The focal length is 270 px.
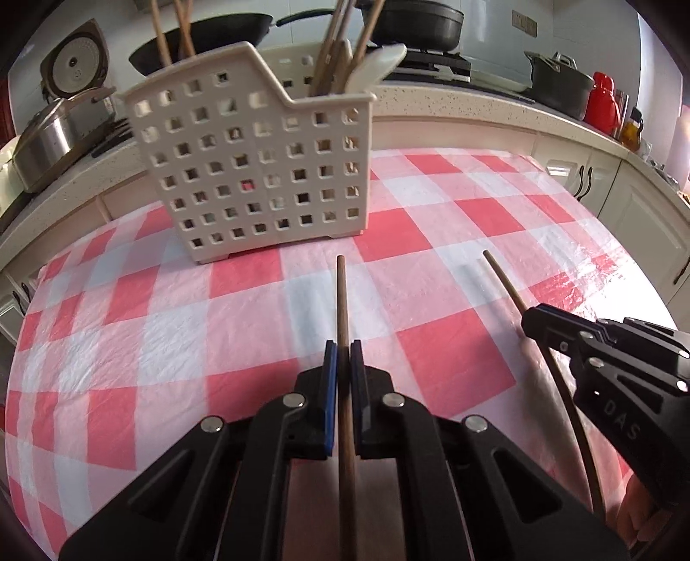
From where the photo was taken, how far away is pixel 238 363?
139 millimetres

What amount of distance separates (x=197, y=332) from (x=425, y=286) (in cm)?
15.3

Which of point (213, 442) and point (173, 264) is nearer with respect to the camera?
point (213, 442)

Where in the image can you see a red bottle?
[604, 101]

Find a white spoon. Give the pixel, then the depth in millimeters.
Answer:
(375, 64), 124 millimeters

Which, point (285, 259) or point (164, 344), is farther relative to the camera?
point (285, 259)

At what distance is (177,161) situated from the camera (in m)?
0.127

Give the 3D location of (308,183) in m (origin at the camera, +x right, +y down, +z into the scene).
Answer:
(-0.023, -0.065, 0.162)

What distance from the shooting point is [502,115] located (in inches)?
11.39

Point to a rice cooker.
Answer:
(73, 69)

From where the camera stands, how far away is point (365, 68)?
128 mm

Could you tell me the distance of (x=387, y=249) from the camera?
0.643 ft

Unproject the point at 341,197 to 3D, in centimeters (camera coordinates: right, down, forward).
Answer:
(-0.1, -5.9, 17.6)

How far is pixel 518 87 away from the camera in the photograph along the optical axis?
480 mm

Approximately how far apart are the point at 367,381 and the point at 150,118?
17.5 centimetres

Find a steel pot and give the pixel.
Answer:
(43, 143)

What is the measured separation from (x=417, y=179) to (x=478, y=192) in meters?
0.070

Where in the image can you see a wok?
(207, 39)

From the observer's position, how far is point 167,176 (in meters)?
0.132

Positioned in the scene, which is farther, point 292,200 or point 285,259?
point 285,259

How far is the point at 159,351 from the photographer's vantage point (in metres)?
0.143

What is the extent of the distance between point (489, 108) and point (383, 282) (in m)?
0.328

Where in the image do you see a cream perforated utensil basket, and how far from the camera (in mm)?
[258,172], 148 mm
